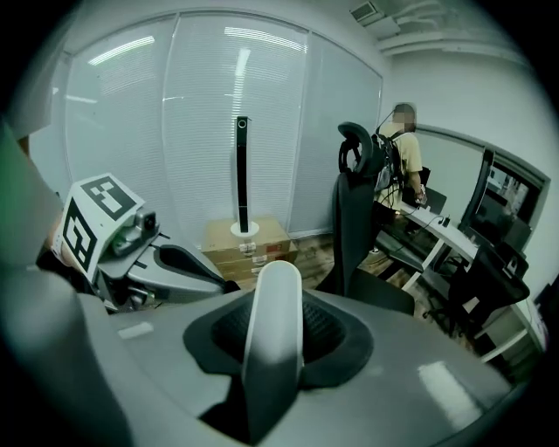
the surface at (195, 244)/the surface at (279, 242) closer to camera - the surface at (279, 242)
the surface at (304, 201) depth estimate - 149 centimetres
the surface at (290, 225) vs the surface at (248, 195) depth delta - 66 centimetres
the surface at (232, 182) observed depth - 113 centimetres
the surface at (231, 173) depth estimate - 108 centimetres
